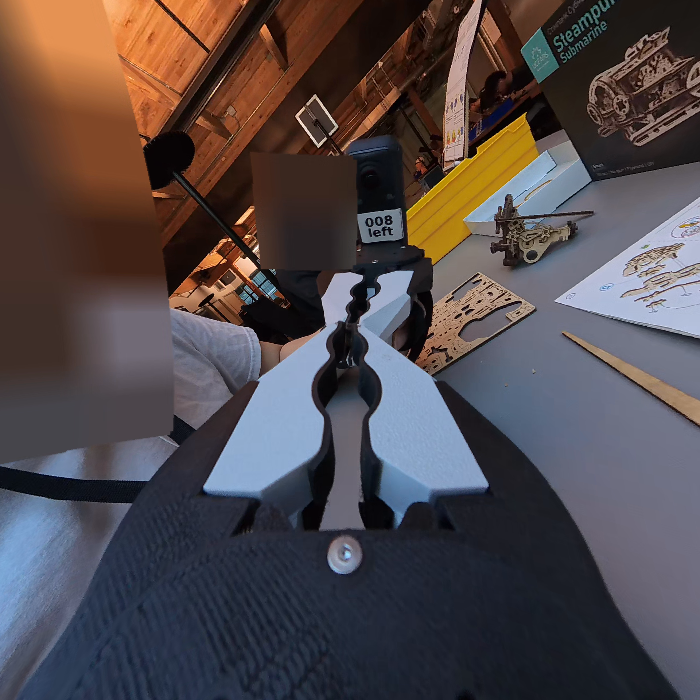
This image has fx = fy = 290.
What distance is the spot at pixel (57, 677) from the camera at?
4.1 centimeters.
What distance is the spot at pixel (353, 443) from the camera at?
29.6 centimeters.
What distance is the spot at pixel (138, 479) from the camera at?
24.1 centimeters.
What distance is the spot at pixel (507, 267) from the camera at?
35.4 centimeters.
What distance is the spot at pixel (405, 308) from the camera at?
18.7 centimeters.
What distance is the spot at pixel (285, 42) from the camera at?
392.4 centimeters.
